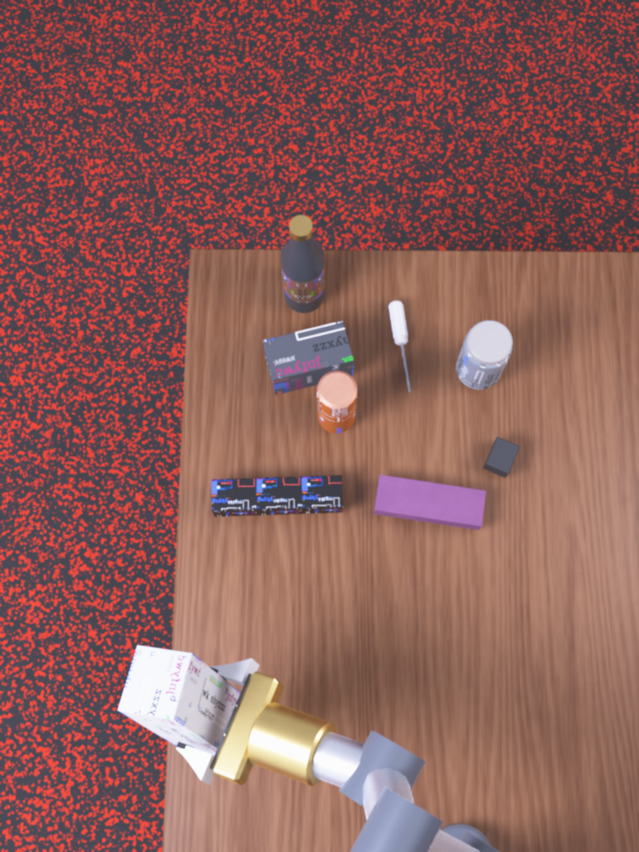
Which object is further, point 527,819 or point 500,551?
point 500,551

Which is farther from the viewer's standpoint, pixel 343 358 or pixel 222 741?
pixel 343 358

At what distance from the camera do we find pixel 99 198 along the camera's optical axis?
2.50 metres

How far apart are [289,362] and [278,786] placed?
1.879ft

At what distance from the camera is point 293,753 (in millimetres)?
1160

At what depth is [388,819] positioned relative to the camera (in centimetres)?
103.8

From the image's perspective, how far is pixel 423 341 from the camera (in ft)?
5.29

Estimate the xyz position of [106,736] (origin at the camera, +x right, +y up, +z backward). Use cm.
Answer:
(-42.4, -62.0, -217.8)

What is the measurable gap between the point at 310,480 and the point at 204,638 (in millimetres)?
261

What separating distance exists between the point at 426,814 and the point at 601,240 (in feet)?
5.62

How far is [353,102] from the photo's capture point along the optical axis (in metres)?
2.56

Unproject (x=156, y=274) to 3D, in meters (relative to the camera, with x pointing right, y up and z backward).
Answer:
(-0.366, 0.340, -2.446)

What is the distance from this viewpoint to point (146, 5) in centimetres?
263.5

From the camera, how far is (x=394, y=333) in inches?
62.98

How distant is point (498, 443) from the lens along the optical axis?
1.54 meters

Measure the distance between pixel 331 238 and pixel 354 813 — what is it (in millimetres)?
1391

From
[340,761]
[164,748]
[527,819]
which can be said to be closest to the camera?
[340,761]
